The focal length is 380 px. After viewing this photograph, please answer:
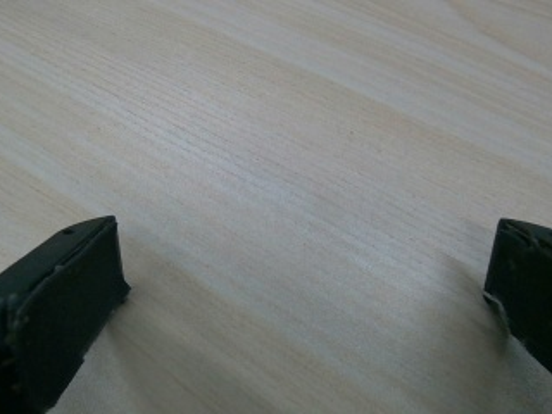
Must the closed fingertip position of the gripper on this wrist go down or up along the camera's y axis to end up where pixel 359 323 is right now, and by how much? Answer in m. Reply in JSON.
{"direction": "down", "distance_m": 0.024}

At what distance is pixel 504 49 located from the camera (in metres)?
0.142

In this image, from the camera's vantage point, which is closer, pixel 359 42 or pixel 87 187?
pixel 87 187

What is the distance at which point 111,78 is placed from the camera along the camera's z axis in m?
0.134

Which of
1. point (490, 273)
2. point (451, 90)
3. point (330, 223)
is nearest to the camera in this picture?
point (490, 273)

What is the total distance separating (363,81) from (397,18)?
0.038m

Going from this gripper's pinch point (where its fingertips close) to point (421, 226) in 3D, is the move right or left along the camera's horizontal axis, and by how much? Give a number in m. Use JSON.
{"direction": "right", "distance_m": 0.035}

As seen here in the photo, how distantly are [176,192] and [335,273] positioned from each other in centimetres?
5.3

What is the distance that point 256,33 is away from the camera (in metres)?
0.145

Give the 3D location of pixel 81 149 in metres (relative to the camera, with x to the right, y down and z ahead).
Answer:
(-0.063, -0.019, 0.121)

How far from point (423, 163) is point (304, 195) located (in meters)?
0.040

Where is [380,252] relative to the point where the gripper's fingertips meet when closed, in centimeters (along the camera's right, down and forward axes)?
(2.2, 0.6, -0.6)

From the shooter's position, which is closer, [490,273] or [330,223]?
[490,273]

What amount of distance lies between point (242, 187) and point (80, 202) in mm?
49

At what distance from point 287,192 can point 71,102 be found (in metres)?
0.083

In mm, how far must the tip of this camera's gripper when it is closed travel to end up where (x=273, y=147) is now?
28

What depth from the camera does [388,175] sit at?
117 mm

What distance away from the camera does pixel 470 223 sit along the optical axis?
110 mm

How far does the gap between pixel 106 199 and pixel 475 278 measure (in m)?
0.109

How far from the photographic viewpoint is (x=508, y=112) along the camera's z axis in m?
0.128

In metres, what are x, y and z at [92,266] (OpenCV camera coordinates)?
(-0.036, 0.012, 0.072)

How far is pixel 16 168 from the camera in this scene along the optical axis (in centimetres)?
11.8

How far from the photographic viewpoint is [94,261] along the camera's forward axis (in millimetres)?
73

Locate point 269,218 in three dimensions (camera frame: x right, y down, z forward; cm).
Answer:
(-0.2, 0.3, 11.1)

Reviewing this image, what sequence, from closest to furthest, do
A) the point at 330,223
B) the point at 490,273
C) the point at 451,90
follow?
1. the point at 490,273
2. the point at 330,223
3. the point at 451,90

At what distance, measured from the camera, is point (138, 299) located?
0.100 meters
